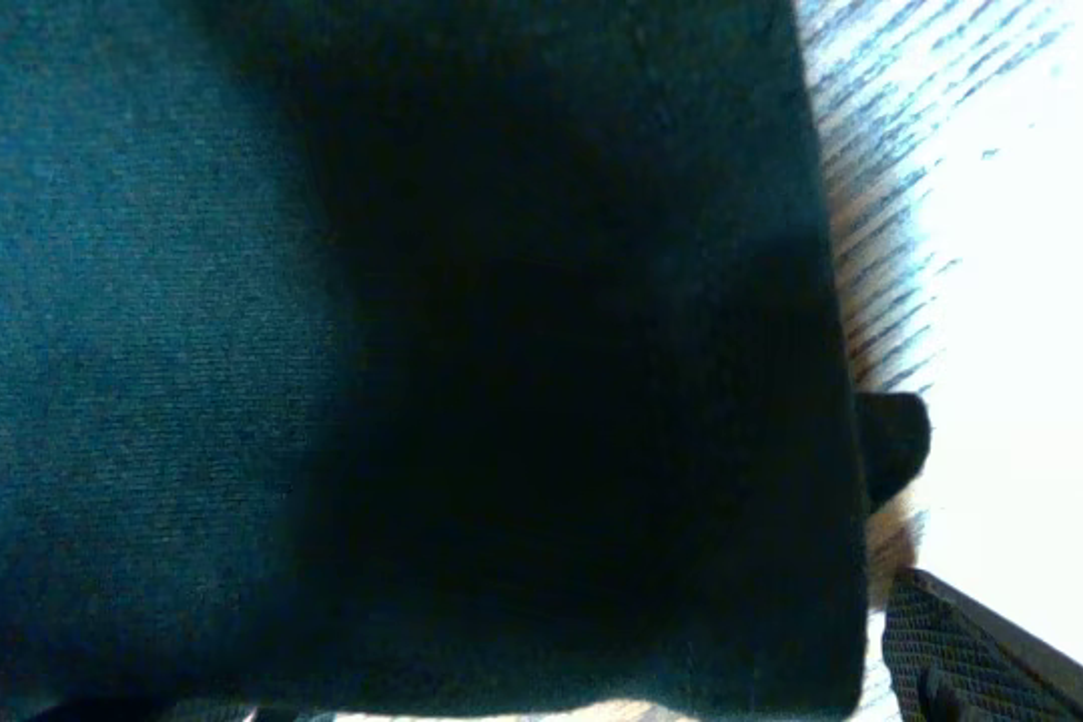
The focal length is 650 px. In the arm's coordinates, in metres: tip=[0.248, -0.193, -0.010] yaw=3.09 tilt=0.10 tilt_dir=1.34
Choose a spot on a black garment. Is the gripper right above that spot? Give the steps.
Black garment: at (422, 462)
Spot straight below the gripper: (621, 593)
Offset right in the image ~ -0.024 m
Offset up in the image ~ 0.027 m
Image right, in the arm's axes = (cos(yaw), sin(yaw)) = (cos(3.09), sin(3.09)) = (-0.999, 0.052)
Image up, in the arm's axes = (-sin(yaw), cos(yaw)) = (-0.052, -0.999)
Move = offset right * image right + offset up * image up = -0.024 * (-0.999, 0.052) + 0.027 * (-0.052, -0.999) = (0.023, -0.028) m
Target = tip + move = (0.248, -0.193) + (0.023, -0.028) = (0.271, -0.221) m
Length of the move = sqrt(0.023**2 + (-0.028)**2) = 0.036 m
Lined up (within 0.02 m)? 0.036 >= 0.02, so no
